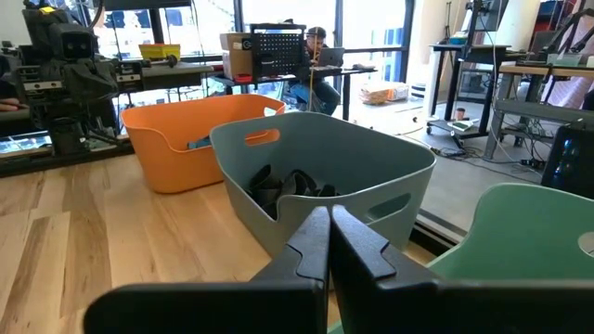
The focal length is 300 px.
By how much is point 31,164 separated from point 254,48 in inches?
77.14

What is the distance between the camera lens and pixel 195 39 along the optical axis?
3.355 meters

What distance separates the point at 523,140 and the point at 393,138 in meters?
3.509

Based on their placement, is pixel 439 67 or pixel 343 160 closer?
pixel 343 160

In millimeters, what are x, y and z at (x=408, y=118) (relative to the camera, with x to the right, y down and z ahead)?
(1427, -661, 4039)

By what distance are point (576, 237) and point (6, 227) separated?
0.648 metres

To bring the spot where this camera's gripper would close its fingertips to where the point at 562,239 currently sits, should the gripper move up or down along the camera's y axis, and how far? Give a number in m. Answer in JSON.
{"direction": "down", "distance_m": 0.039}

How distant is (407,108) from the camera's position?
14.938ft

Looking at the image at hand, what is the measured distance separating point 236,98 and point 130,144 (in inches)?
10.40

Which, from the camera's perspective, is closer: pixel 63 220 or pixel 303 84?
pixel 63 220

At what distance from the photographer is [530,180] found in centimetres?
242.4

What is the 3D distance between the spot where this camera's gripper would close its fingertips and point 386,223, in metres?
0.195

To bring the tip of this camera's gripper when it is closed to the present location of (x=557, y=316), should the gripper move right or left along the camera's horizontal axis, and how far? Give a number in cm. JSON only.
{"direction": "right", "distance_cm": 1.9}

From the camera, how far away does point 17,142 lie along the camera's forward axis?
2.508 feet

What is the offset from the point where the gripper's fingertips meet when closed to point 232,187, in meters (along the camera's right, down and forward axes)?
(-0.099, 0.007, 0.273)

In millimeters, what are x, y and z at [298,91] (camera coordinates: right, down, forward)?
(-43, -828, 3282)

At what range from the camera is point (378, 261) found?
0.066 meters

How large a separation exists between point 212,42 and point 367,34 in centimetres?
223.3

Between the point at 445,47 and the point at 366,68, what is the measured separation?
85.7 centimetres

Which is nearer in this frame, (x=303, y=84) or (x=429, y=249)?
(x=429, y=249)

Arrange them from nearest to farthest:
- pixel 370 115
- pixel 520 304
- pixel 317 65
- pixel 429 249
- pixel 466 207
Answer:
pixel 520 304, pixel 429 249, pixel 466 207, pixel 317 65, pixel 370 115

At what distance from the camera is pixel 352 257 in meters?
0.072

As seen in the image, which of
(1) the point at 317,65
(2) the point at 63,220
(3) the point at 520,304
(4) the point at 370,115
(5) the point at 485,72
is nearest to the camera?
(3) the point at 520,304

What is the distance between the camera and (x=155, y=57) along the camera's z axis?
1222mm

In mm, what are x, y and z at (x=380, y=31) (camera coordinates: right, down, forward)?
(1161, -2018, 4439)

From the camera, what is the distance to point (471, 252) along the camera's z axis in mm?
254

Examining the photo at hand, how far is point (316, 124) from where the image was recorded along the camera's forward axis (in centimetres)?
49.3
